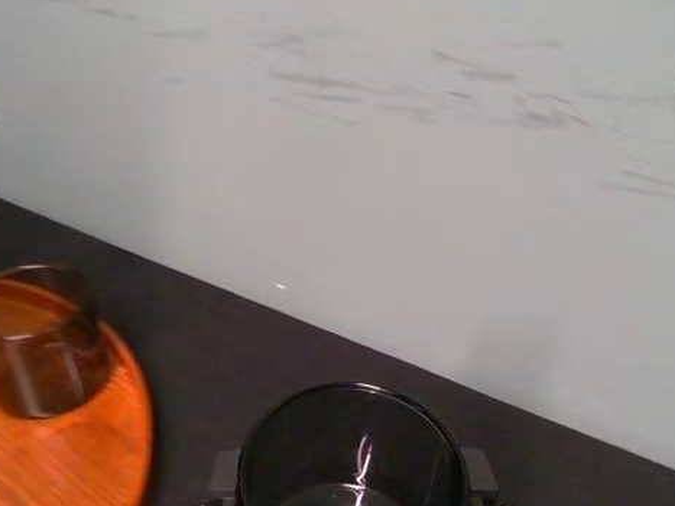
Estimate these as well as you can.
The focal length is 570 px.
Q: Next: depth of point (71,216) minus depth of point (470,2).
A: It's 0.223 m deeper.
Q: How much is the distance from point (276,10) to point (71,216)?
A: It comes to 0.287 m.
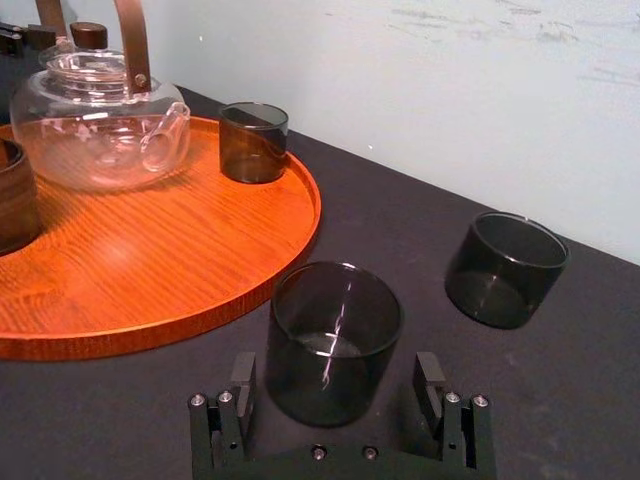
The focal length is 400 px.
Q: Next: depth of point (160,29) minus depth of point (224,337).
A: It's 0.374 m deeper.
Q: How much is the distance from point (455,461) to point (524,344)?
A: It comes to 0.164 m.
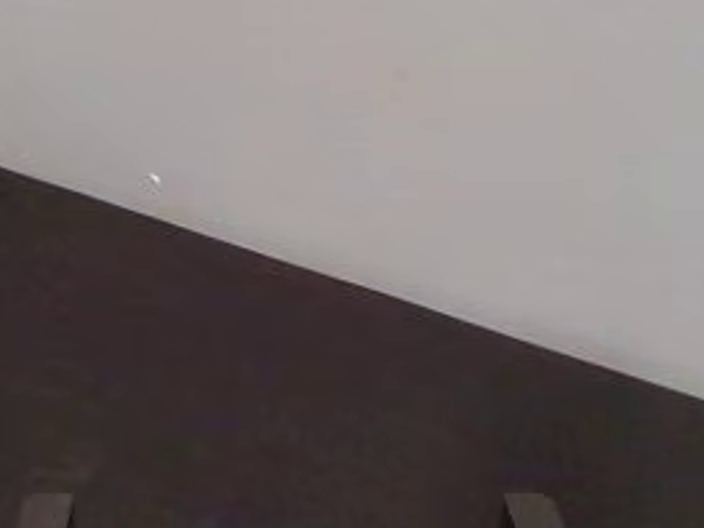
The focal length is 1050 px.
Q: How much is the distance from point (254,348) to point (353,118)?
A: It comes to 0.096 m.
